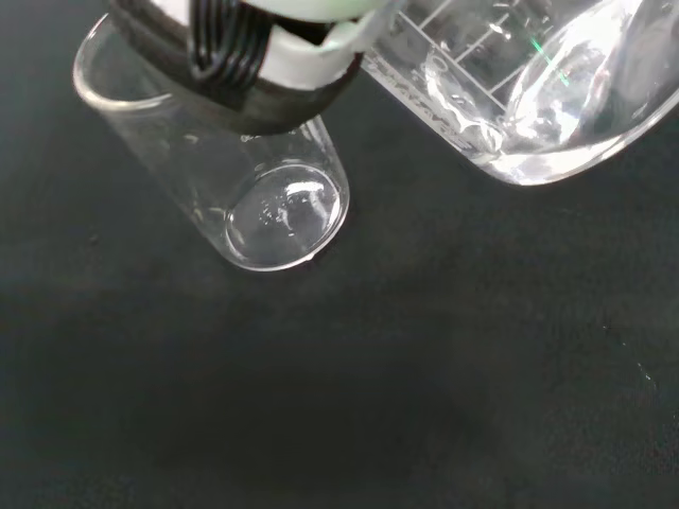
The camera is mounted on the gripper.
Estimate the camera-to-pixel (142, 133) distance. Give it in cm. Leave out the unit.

20.4

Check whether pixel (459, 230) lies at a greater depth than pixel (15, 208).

no

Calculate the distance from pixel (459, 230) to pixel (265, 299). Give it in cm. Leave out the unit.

8.0

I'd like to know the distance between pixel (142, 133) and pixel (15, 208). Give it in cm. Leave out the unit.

15.9

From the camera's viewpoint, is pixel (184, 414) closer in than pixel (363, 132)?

yes

